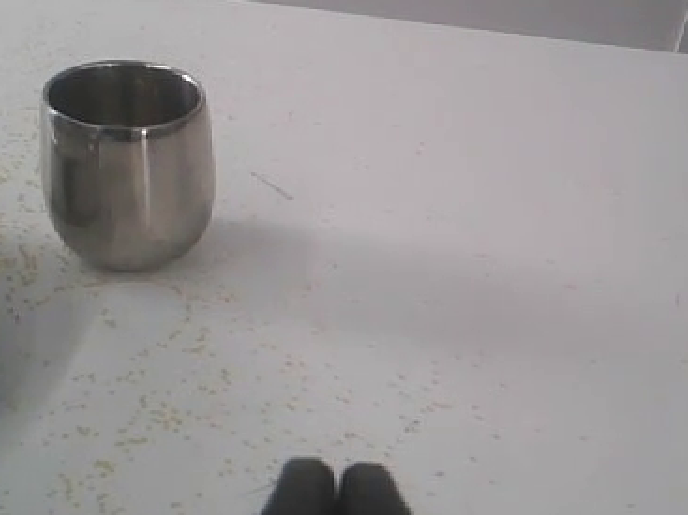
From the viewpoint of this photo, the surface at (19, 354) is fourteen inches away.
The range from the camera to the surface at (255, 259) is seventeen inches.
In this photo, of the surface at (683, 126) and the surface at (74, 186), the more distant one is the surface at (683, 126).
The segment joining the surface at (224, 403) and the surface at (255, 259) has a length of four inches.
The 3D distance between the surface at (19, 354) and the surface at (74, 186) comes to three inches.
